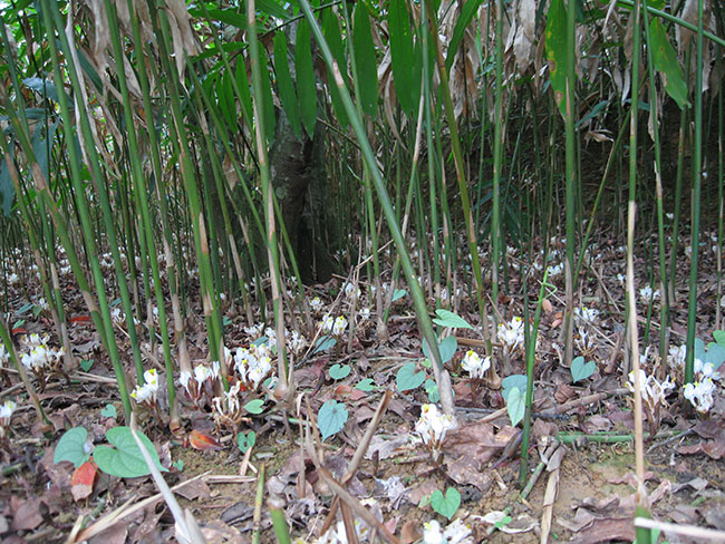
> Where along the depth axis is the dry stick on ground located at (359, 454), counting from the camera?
Roughly 65.7cm.
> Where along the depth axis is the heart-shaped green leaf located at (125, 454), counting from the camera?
Roughly 77.2cm.
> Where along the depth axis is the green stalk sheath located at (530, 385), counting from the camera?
Roughly 80.1cm.
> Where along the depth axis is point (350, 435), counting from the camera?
Roughly 98.6cm.
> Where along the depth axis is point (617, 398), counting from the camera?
Roughly 105.8cm.
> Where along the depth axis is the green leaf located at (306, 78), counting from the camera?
Roughly 116.8cm.
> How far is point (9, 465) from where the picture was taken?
Roughly 83.2cm.
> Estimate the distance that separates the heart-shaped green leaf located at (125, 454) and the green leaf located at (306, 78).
Roughly 77.8cm.
